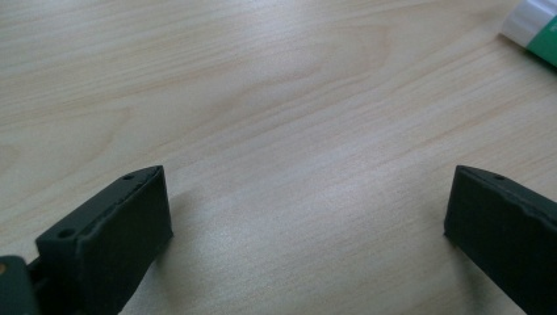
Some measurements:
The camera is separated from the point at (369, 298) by ninety-one millimetres.
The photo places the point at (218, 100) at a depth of one hundred twenty-five millimetres.
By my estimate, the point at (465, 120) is one hundred twenty-one millimetres from the camera.
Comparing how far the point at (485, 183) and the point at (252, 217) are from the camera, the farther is the point at (252, 217).
